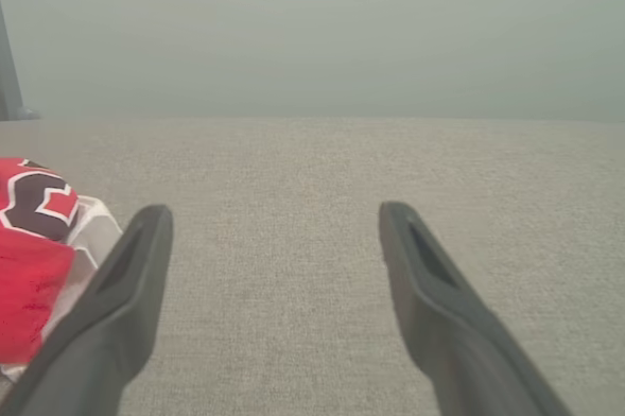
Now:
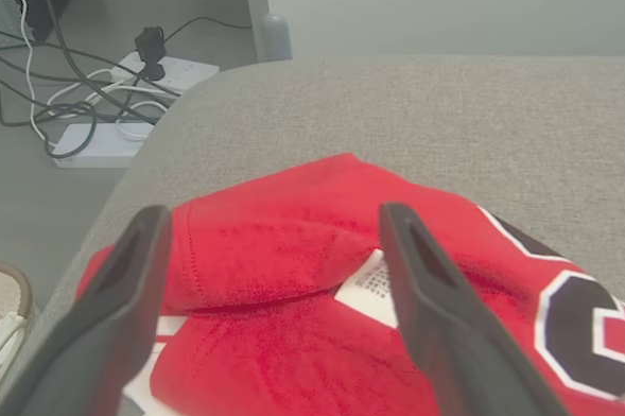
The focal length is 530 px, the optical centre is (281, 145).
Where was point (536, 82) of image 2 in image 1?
[172, 123]
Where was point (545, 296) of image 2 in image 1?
[11, 182]
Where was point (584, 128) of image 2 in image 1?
[187, 147]
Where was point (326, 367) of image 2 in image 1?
out of view
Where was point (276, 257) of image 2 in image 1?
out of view
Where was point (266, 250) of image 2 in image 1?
out of view
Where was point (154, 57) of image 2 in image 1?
out of view
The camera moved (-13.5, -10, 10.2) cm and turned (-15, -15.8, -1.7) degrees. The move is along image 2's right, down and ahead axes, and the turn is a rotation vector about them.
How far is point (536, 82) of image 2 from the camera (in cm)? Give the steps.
In image 1: (172, 123)
Lens distortion: small
Without the rotation = (172, 123) rotated by (15, 15.8, 1.7) degrees = (322, -21)
Shift in x = 322 - 536 = -214 px
Pixels from centre = 322 - 281 = 41 px
Depth = (focal length * move right - pixels from centre * move ahead) / shift = (530 * (-13.5) - 41 * 10.2) / (-214) = (-7155 - 418.2) / (-214) = -7573.2 / (-214) = 35.4 cm
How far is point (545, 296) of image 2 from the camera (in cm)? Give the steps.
In image 1: (11, 182)
Lens distortion: small
Without the rotation = (11, 182) rotated by (15, 15.8, 1.7) degrees = (175, 39)
Shift in x = 175 - 545 = -370 px
Pixels from centre = 175 - 281 = -106 px
Depth = (focal length * move right - pixels from centre * move ahead) / shift = (530 * (-13.5) - (-106) * 10.2) / (-370) = (-7155 - (-1081.2)) / (-370) = -6073.8 / (-370) = 16.4 cm
